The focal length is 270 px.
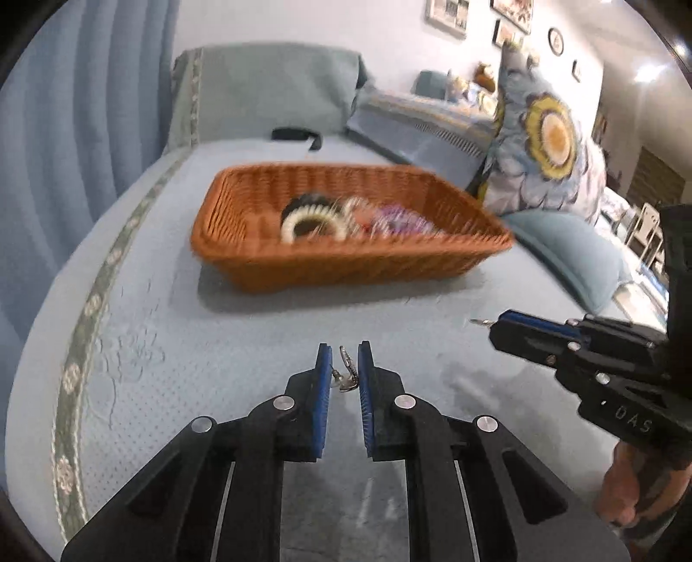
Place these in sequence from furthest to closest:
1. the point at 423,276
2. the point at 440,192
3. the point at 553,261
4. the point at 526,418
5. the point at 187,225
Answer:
the point at 553,261
the point at 440,192
the point at 187,225
the point at 423,276
the point at 526,418

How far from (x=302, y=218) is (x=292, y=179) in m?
0.112

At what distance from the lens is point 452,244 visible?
19.7 centimetres

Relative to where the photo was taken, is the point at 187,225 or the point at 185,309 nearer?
the point at 185,309

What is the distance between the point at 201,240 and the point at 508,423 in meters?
0.250

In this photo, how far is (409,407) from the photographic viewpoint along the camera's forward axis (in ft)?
0.246

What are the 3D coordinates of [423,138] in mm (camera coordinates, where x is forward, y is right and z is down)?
(620, 211, -399)

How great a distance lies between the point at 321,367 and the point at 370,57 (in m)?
1.453

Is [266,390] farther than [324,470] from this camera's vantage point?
Yes

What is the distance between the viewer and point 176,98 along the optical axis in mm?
678

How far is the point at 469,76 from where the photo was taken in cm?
112.2

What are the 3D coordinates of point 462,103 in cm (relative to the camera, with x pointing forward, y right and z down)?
(96.8, 56.8, -88.5)

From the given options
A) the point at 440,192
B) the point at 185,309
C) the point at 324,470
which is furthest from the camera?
the point at 440,192

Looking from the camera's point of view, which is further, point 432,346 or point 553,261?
point 553,261

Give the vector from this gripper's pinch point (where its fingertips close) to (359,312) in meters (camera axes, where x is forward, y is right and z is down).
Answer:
(0.082, 0.011, -0.014)

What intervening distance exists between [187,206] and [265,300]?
245mm

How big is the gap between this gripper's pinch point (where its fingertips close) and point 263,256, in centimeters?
7.8

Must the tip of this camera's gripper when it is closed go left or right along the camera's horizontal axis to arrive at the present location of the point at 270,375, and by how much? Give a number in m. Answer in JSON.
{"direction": "left", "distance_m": 0.048}

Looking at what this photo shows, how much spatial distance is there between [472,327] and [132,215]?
0.477m

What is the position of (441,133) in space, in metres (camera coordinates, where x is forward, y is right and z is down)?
(0.562, 0.244, -0.386)

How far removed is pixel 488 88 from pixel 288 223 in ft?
5.761

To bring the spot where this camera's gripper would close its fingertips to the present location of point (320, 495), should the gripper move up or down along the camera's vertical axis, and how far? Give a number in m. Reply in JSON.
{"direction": "down", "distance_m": 0.075}

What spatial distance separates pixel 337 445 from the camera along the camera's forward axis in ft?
0.432

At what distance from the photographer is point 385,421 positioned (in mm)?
73

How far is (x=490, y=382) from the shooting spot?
0.172m

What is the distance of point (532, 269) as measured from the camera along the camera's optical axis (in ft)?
1.099

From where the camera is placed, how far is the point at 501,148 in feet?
1.258
